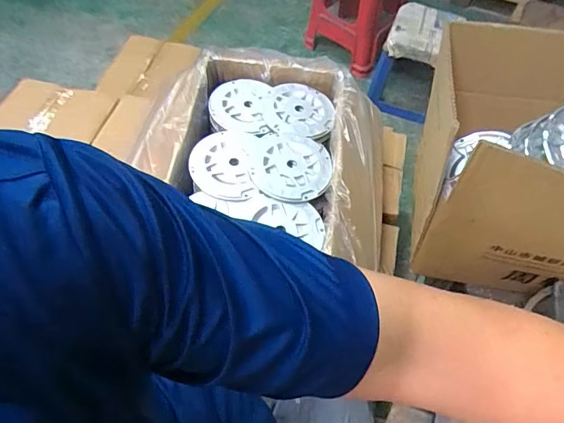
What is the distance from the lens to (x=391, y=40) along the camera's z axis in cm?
159.3

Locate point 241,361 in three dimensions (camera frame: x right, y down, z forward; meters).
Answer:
(-0.022, 0.083, 0.252)

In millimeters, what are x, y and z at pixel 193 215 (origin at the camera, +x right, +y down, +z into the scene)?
(-48, 2, 250)

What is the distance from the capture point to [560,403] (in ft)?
0.863

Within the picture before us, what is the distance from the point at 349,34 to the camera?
1958mm

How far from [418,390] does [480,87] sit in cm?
58.0

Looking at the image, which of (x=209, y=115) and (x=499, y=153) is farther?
(x=209, y=115)

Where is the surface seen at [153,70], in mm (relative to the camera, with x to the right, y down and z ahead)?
(-425, -468, 1525)

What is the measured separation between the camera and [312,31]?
6.435ft

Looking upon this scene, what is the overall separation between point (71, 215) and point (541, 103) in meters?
0.733

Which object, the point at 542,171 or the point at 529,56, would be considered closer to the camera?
the point at 542,171

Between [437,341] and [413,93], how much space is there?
184.9 cm

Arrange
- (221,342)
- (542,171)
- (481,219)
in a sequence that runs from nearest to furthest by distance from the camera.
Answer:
(221,342)
(542,171)
(481,219)

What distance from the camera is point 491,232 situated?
2.022 ft

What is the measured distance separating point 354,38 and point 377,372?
1.918 m

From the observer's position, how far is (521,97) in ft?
2.294

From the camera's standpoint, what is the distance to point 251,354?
0.823 feet

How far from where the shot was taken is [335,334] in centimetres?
25.4

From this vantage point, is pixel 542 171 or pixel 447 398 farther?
pixel 542 171

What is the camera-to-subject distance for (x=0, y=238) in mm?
191

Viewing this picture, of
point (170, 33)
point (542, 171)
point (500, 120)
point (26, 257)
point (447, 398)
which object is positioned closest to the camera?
point (26, 257)

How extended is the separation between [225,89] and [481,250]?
0.525 meters

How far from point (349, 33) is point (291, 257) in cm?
189.3
